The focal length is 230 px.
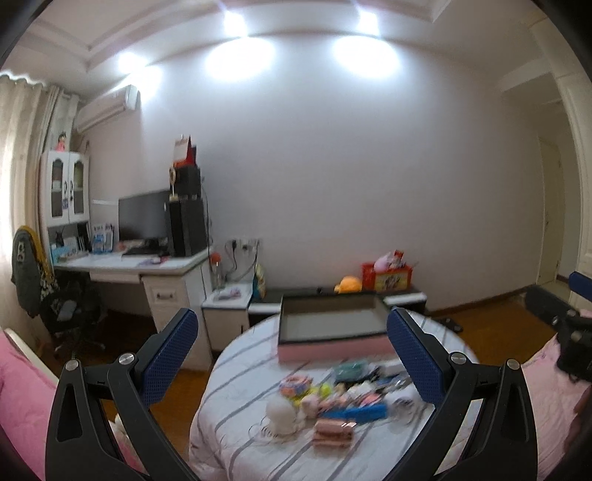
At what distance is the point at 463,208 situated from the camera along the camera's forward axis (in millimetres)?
1571

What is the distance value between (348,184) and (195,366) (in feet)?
5.389

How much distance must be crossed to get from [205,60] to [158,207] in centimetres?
135.1

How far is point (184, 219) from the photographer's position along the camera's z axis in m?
1.274

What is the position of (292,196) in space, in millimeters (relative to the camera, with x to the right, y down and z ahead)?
(14, -330, 1582)

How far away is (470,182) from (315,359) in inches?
81.73

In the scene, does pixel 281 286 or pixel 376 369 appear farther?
pixel 281 286

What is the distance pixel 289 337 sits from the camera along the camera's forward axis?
0.513 m

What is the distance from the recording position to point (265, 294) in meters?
1.563

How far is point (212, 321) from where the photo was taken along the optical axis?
133.2 cm

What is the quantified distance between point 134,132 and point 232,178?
3.652 feet

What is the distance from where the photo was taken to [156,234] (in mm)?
1463

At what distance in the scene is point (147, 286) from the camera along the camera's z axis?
3.703 ft

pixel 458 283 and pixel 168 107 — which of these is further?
pixel 458 283

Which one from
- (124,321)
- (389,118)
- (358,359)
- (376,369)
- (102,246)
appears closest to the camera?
(376,369)

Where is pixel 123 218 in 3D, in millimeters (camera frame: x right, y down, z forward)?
(-1334, -198, 1458)

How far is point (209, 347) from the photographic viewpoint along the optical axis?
1.345 m
